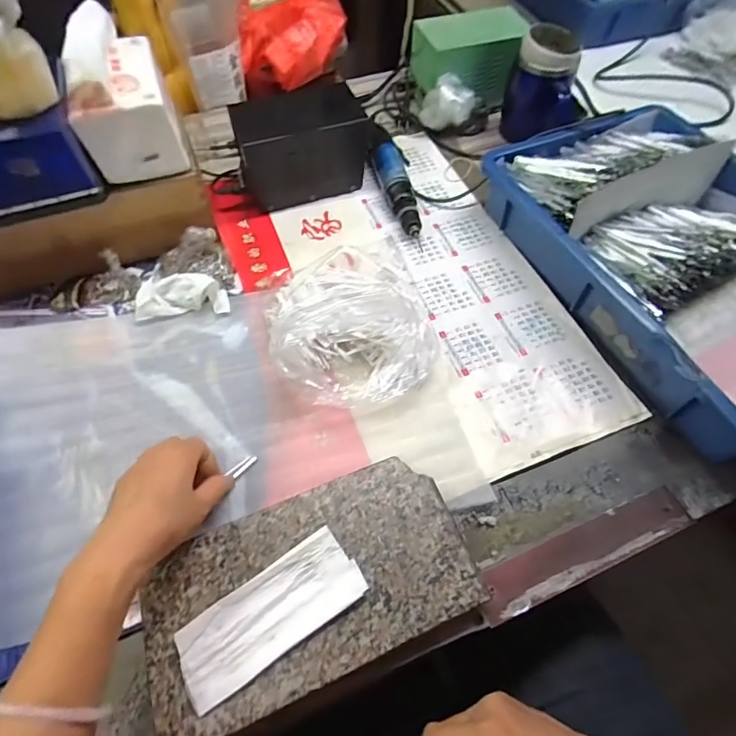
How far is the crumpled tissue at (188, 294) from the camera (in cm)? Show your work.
Opposite edges: (134, 300), (227, 292)
Actual span ~ 10.5 cm
Span in the image = sqrt((227 - 134)**2 + (300 - 292)**2) = 93 px
Focal length ~ 440 px
Distance = focal length * actual span / span in the image = 440 * 10.5 / 93 = 49.7 cm
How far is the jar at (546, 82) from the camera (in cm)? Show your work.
Opposite edges: (539, 22), (539, 133)
Actual span ~ 15.4 cm
Span in the image = 133 - 22 = 111 px
Distance = focal length * actual span / span in the image = 440 * 15.4 / 111 = 61.0 cm
